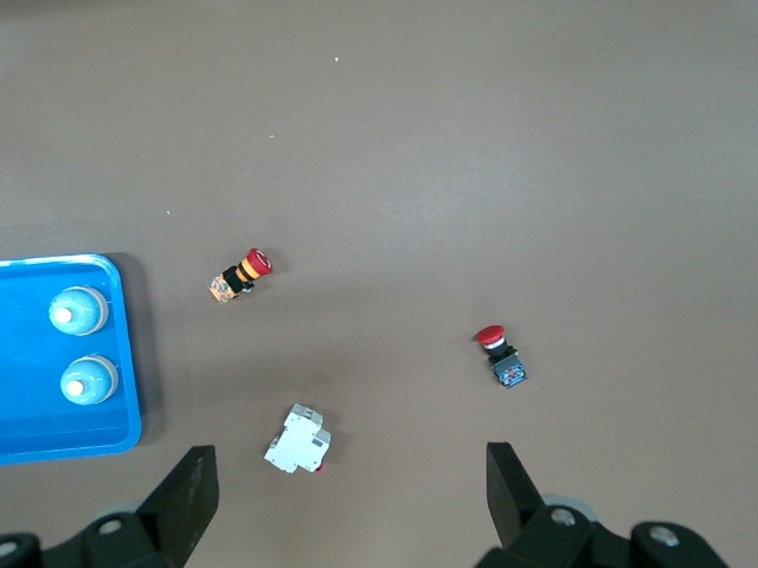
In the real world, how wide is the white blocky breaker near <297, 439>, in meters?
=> That'd be about 0.063 meters.
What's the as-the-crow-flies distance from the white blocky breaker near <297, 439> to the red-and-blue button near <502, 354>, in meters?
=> About 0.289 meters, straight-line.
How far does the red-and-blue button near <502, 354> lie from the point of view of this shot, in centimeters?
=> The depth is 59.9 centimeters.
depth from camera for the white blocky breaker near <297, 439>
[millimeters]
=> It's roughly 595 millimeters from the lens.
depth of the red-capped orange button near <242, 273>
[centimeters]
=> It's about 58.0 centimeters away.
